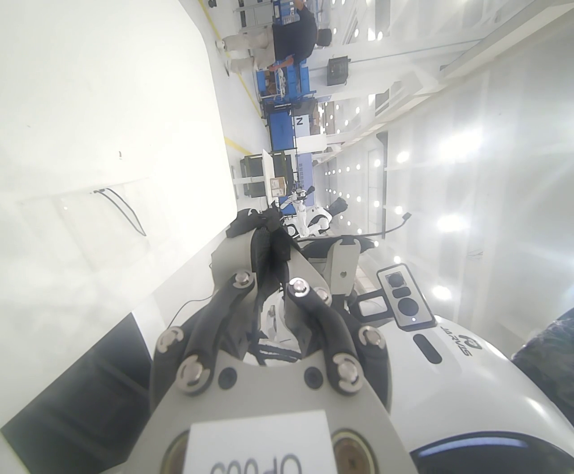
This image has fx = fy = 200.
pixel x=442, y=99 distance to camera: 414 cm
farther of pixel x=404, y=433 and pixel x=243, y=422: pixel x=404, y=433
camera range to pixel x=302, y=104: 542 cm
direct distance pixel x=63, y=210–pixel x=404, y=433: 55 cm
